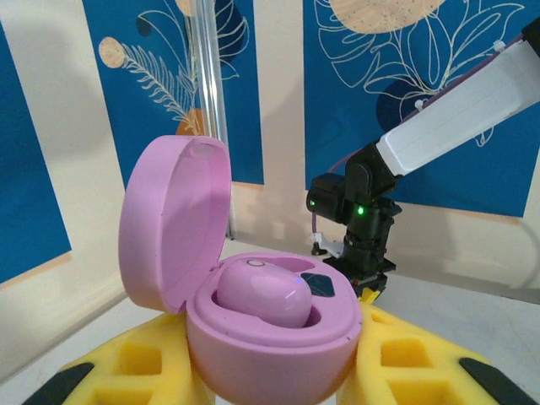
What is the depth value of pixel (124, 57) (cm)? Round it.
Roughly 60 cm from the viewpoint.

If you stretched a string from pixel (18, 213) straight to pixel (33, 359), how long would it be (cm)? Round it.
My estimate is 24 cm.

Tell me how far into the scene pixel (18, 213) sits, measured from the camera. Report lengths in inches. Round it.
The camera is 19 in from pixel (18, 213).

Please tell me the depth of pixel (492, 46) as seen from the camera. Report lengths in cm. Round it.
Roughly 52 cm from the viewpoint.

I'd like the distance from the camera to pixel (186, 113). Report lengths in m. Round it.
Maybe 0.76 m.

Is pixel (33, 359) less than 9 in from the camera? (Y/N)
N

